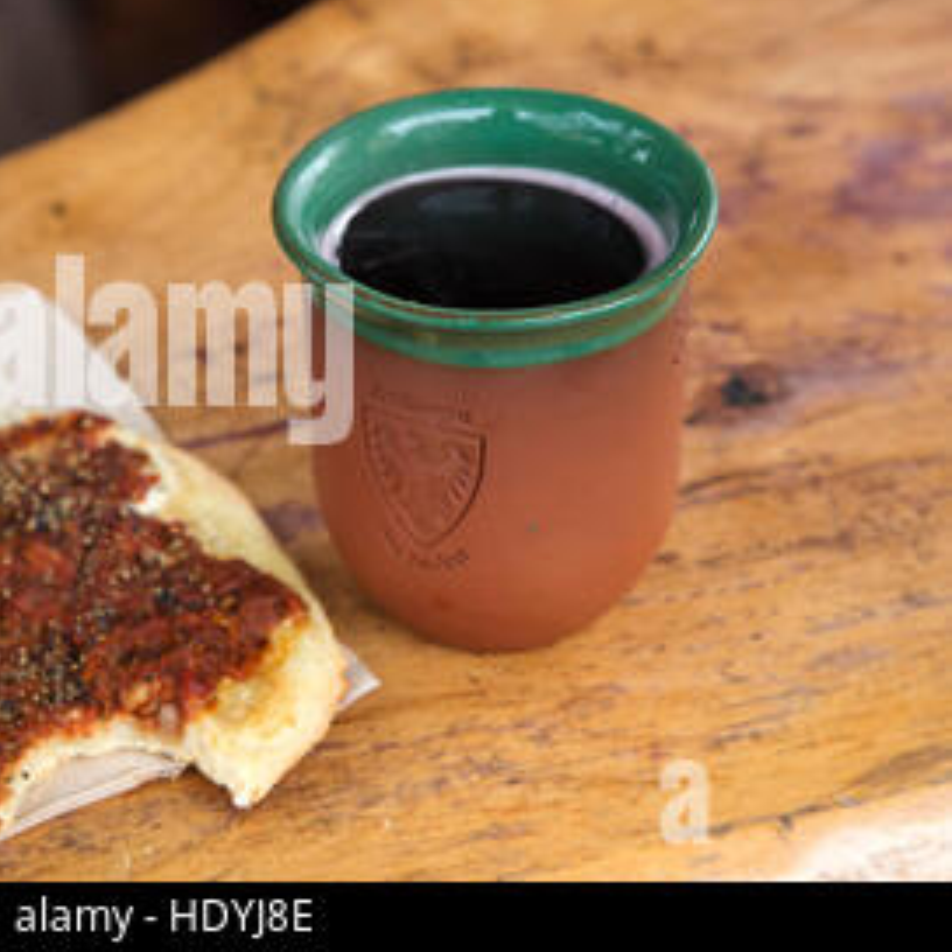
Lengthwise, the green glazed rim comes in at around 0.084 meters.
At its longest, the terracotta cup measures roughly 0.106 meters.
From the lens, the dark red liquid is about 0.513 meters away.
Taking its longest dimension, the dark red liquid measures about 0.058 meters.
